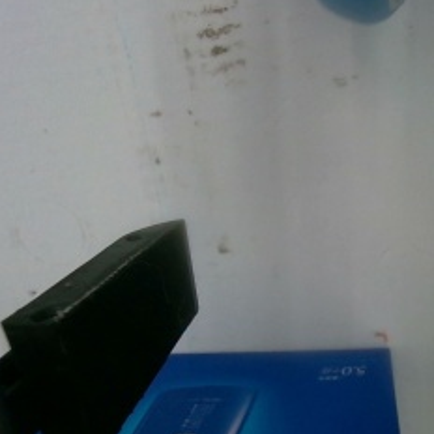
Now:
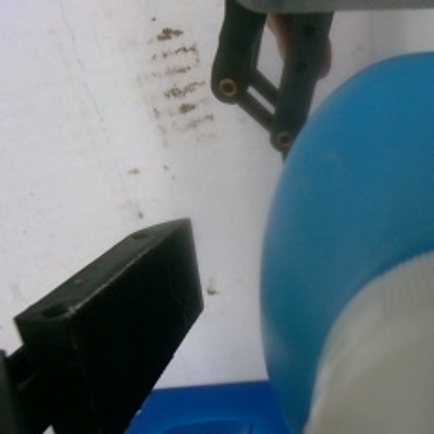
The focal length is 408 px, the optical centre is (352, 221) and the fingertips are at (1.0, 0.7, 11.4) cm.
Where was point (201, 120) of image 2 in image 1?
[232, 64]
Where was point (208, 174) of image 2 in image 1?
[233, 122]
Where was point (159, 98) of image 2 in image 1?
[192, 38]
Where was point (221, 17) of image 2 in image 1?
out of view
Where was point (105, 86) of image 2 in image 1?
[137, 22]
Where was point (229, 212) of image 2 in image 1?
[250, 164]
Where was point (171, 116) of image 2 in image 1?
[201, 58]
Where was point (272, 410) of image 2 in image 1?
[280, 379]
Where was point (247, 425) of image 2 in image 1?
[251, 392]
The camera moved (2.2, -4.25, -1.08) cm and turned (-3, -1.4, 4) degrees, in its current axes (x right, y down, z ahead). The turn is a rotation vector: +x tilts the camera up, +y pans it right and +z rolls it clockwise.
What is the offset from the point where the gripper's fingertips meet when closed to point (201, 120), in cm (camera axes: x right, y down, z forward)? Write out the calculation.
In image 1: (232, 64)
Lens distortion: small
Without the rotation = (232, 64) rotated by (3, 1.4, -4) degrees = (229, 49)
Disparity in y = 49 - 120 = -71 px
Pixels from centre = 49 - 221 = -172 px
Depth = (focal length · move down - pixels from centre · move ahead) / disparity = (408 · (-4.25) - (-172) · (-1.08)) / (-71) = (-1734 - 185.76) / (-71) = -1919.76 / (-71) = 27.0 cm
Right of the camera = (x - centre x) · depth / focal length = (201 - 352) · 27.0 / 408 = -10.0 cm
Down from the camera = (y - centre y) · depth / focal length = (120 - 221) · 27.0 / 408 = -6.7 cm
From the fingertips = (right, down, depth) - fingertips = (-10.0, -6.7, 27.0) - (1.0, 0.7, 11.4) = (-11.0, -7.4, 15.6) cm
Would the fingertips close on that exact spot? no
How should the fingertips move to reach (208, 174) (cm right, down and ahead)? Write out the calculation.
In image 1: (233, 122)
Lens distortion: small
Without the rotation = (233, 122) rotated by (3, 1.4, -4) degrees = (235, 108)
Disparity in y = 108 - 174 = -66 px
Pixels from centre = 108 - 221 = -113 px
Depth = (focal length · move down - pixels from centre · move ahead) / disparity = (408 · (-4.25) - (-113) · (-1.08)) / (-66) = (-1734 - 122.04) / (-66) = -1856.04 / (-66) = 28.1 cm
Right of the camera = (x - centre x) · depth / focal length = (208 - 352) · 28.1 / 408 = -9.9 cm
Down from the camera = (y - centre y) · depth / focal length = (174 - 221) · 28.1 / 408 = -3.2 cm
From the fingertips = (right, down, depth) - fingertips = (-9.9, -3.2, 28.1) - (1.0, 0.7, 11.4) = (-10.9, -3.9, 16.7) cm
Would the fingertips close on that exact spot? no
